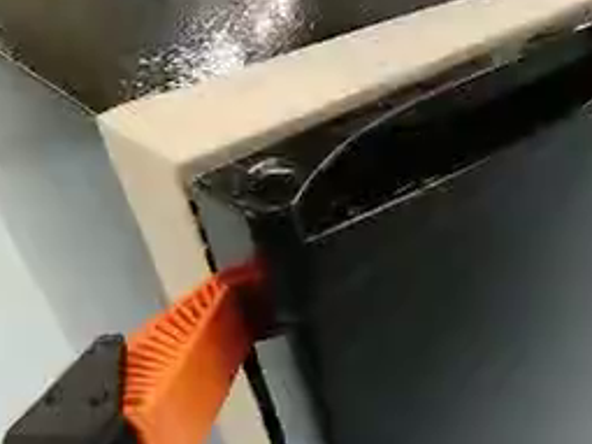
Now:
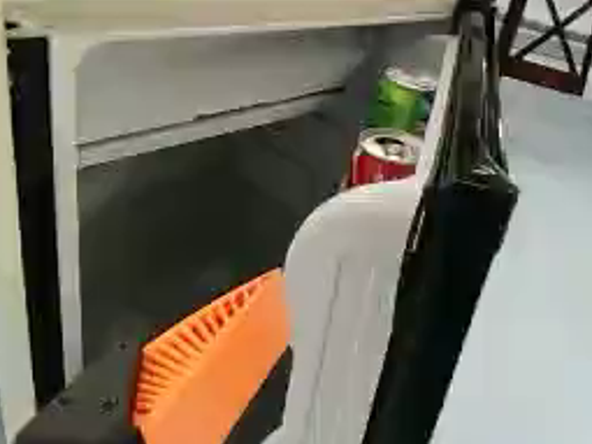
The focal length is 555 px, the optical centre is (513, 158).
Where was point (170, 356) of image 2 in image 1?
moved
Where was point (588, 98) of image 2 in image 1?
out of view
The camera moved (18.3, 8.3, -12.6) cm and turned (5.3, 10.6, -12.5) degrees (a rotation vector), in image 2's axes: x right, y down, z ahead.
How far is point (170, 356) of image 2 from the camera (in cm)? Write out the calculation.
In image 1: it moved, so can't triangulate
Depth ≈ 13.4 cm
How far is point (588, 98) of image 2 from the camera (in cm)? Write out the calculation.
In image 1: out of view, so can't triangulate
Depth ≈ 346.1 cm
